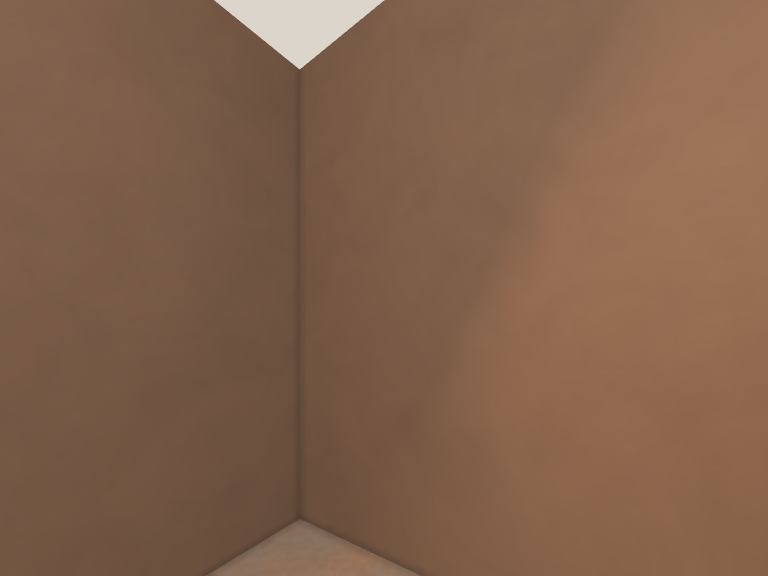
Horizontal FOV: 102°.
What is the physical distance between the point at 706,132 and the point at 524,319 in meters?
0.739

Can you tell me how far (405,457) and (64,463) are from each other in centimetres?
121.2

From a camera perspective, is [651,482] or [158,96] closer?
[651,482]

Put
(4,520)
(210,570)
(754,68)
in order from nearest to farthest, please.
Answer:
(754,68) → (4,520) → (210,570)

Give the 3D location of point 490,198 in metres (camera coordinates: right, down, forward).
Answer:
(0.428, -0.360, 1.261)

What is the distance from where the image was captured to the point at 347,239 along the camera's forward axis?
1.716 metres

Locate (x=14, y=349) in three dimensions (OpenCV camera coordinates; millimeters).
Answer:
(-1160, 193, 985)

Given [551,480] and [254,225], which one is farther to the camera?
[254,225]

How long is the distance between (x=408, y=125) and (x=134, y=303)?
56.61 inches

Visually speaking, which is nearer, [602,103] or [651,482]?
[651,482]

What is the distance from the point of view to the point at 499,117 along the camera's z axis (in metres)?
1.273

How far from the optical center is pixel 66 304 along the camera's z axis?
1.091 metres

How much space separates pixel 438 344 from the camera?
1.333 m

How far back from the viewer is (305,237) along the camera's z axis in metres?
1.933

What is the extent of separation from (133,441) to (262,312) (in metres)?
0.737

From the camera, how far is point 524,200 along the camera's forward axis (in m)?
1.182

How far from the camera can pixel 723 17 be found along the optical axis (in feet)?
2.967

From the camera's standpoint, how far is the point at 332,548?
146.7 centimetres

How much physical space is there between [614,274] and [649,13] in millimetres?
849

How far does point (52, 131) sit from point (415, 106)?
1.435m

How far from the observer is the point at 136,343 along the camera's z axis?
4.054 feet

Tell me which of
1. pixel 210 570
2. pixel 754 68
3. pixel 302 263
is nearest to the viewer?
pixel 754 68

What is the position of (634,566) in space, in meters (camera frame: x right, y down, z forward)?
(0.720, 0.800, 0.901)
